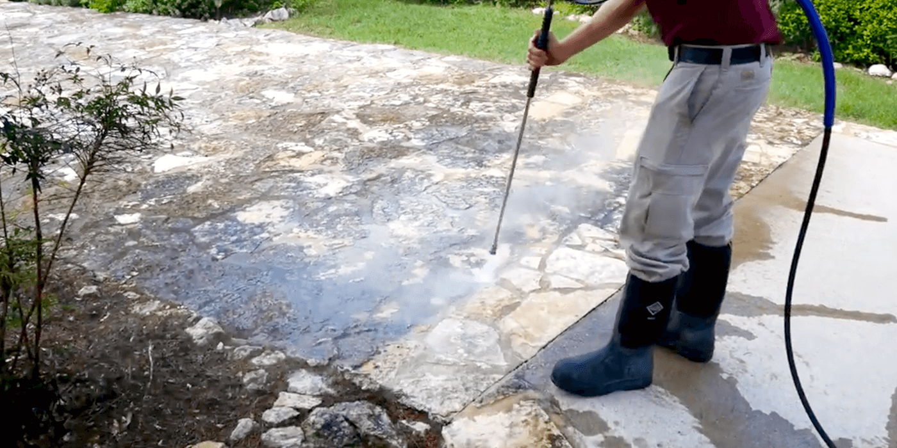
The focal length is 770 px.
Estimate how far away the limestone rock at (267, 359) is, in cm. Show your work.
Edges: (250, 362), (285, 355)
True size ≈ 10.7 cm
Apparent size = √((285 - 250)² + (362 - 355)²) = 36 px
Distance = focal length · true size / apparent size = 770 · 10.7 / 36 = 228.9 cm
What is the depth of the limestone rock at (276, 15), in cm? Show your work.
Edges: (262, 18), (289, 12)
True size ≈ 27.7 cm
Apparent size = √((289 - 262)² + (18 - 12)²) = 28 px
Distance = focal length · true size / apparent size = 770 · 27.7 / 28 = 761.8 cm
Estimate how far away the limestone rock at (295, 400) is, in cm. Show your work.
Edges: (277, 398), (321, 403)
True size ≈ 12.3 cm
Apparent size = √((321 - 277)² + (403 - 398)²) = 44 px
Distance = focal length · true size / apparent size = 770 · 12.3 / 44 = 215.2 cm
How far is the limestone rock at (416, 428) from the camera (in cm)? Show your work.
Edges: (397, 423), (430, 429)
True size ≈ 9.0 cm
Apparent size = √((430 - 397)² + (429 - 423)²) = 34 px
Distance = focal length · true size / apparent size = 770 · 9.0 / 34 = 203.8 cm
